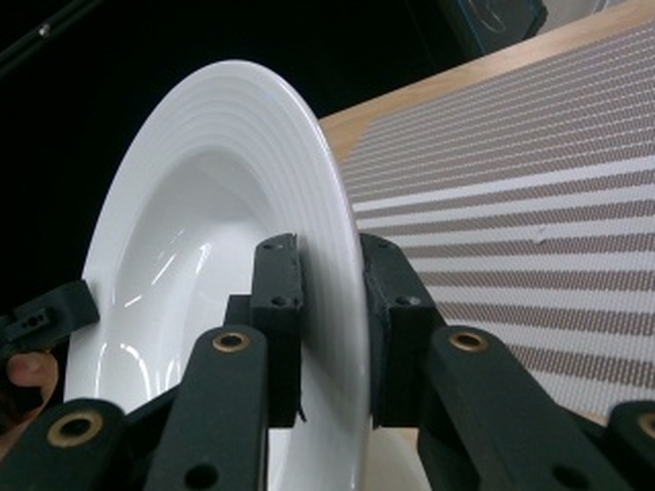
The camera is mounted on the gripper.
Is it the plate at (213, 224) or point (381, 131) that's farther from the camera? point (381, 131)
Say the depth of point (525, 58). 16.0 inches
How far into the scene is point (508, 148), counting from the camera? 12.9 inches
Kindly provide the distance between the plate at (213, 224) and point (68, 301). 3.5 inches
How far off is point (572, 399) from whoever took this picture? 7.4 inches
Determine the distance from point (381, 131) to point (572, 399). 13.7 inches
